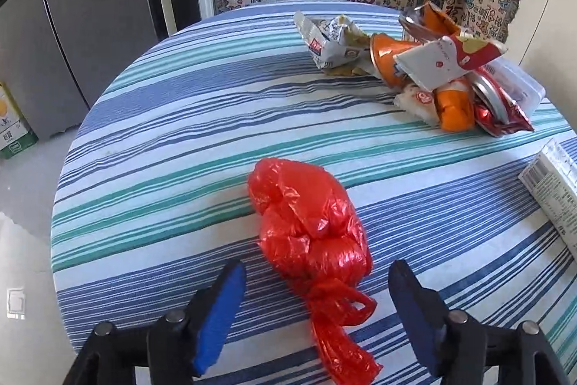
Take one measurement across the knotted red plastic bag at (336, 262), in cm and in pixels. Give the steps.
Physical size ≈ 4.6 cm
Edges: (289, 287), (368, 247)
Apparent size = √((368 − 289)² + (287 − 247)²) = 89 px
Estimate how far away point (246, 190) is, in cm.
18.5
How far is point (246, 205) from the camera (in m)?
0.179
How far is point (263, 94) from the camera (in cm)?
24.8
